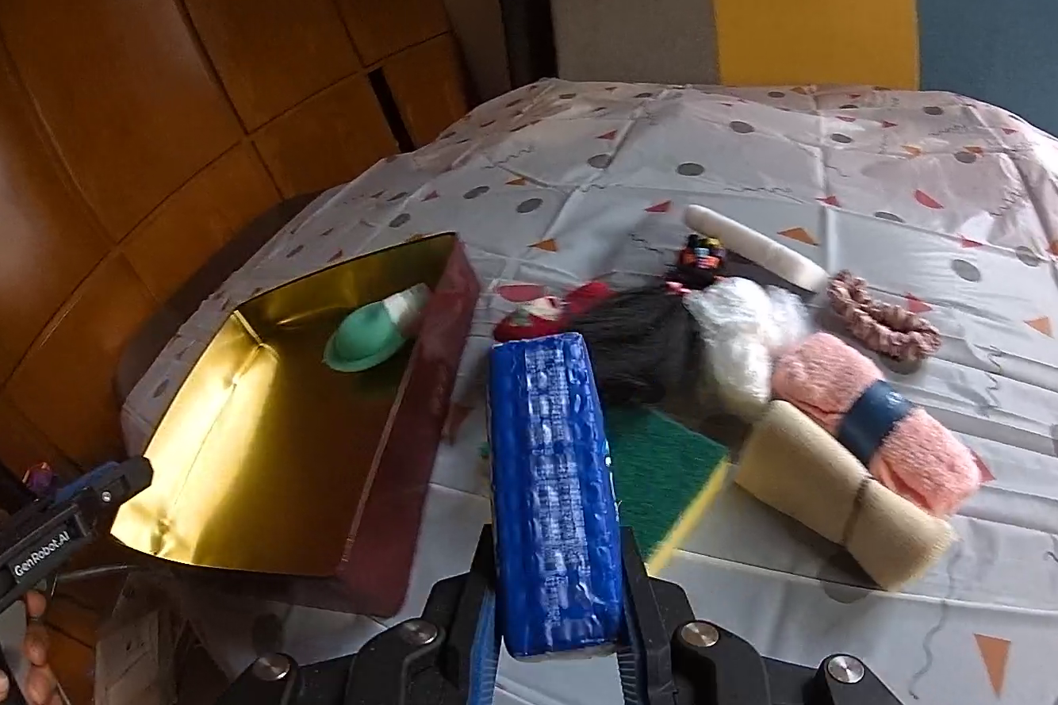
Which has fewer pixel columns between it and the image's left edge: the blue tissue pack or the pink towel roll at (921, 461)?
the blue tissue pack

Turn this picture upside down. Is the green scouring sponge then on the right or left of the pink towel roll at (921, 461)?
right

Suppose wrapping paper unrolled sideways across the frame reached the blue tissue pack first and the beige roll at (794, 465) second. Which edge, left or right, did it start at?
left

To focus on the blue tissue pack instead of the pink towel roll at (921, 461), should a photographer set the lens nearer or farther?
nearer

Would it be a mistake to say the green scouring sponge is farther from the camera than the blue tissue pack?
no

